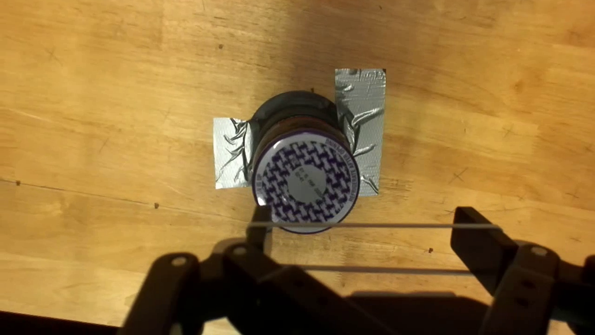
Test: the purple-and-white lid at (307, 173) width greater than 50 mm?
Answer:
Yep.
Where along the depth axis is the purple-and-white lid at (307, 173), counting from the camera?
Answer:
20.4 cm.
